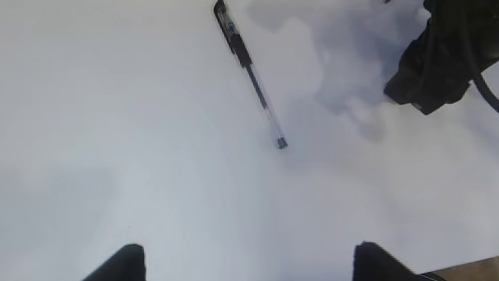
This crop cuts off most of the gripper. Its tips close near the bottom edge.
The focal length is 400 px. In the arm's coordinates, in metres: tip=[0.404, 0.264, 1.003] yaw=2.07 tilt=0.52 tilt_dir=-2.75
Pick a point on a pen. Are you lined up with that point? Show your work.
Pen: pixel (228, 28)
Going straight down, the gripper lands at: (228, 242)
Offset right in the picture ≈ -0.003 m
Offset up in the picture ≈ 0.194 m
Picture right, in the arm's axes = (cos(yaw), sin(yaw)) = (cos(2.07), sin(2.07)) = (-0.479, 0.878)
Picture up, in the arm's axes = (-sin(yaw), cos(yaw)) = (-0.878, -0.479)
Move = offset right × picture right + offset up × picture up = -0.003 × (-0.479, 0.878) + 0.194 × (-0.878, -0.479) = (-0.169, -0.096) m
New position = tip + move = (0.404, 0.264) + (-0.169, -0.096) = (0.235, 0.168) m
Length of the move = √((-0.169)² + (-0.096)²) = 0.194 m
Lined up (within 0.02 m)? 0.194 ≥ 0.02, so no
